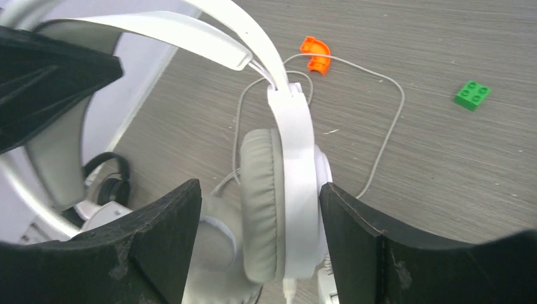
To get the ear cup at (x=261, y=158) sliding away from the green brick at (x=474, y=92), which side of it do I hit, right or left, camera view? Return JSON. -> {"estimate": "right"}
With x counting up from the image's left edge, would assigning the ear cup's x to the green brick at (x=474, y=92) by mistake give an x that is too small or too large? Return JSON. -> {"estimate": "too small"}
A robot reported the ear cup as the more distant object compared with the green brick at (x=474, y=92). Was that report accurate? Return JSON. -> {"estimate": "no"}
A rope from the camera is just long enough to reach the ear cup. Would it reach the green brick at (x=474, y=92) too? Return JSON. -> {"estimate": "no"}
